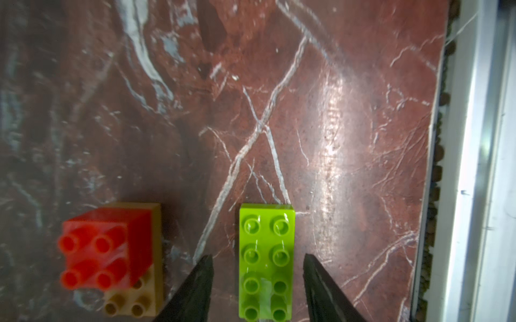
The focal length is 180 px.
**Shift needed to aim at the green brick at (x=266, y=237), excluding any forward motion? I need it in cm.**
right by 0.5 cm / up by 0.4 cm

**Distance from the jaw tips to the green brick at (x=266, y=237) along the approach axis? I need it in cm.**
1.2 cm

